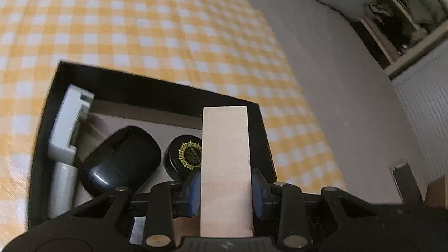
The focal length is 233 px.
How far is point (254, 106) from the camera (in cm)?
23.9
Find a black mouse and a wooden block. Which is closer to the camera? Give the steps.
Black mouse: pixel (121, 160), depth ≈ 17.4 cm
Wooden block: pixel (226, 166), depth ≈ 14.3 cm
Comparison: 14.3 < 17.4
Closer to the camera: wooden block
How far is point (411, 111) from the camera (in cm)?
95.3
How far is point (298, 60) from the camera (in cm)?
52.2
